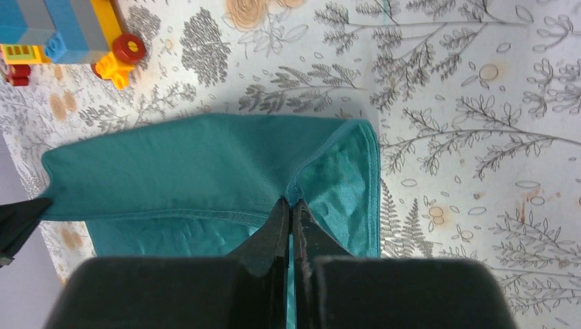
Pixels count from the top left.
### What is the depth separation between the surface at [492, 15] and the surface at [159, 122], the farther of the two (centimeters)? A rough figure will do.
The surface at [159, 122] is farther from the camera than the surface at [492, 15] by 16 centimetres.

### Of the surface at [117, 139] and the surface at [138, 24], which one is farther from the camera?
Comparing the surface at [138, 24] with the surface at [117, 139], the object at greater depth is the surface at [117, 139].

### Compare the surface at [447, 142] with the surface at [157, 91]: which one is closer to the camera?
Weighing the surface at [447, 142] against the surface at [157, 91] for camera distance, the nearer is the surface at [447, 142].

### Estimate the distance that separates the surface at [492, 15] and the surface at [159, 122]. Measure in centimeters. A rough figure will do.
The surface at [159, 122] lies at a distance from the surface at [492, 15] of about 30 centimetres.

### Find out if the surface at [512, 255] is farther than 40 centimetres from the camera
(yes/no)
No

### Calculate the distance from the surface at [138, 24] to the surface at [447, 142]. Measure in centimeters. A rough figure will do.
As the crow flies, the surface at [138, 24] to the surface at [447, 142] is 30 centimetres.

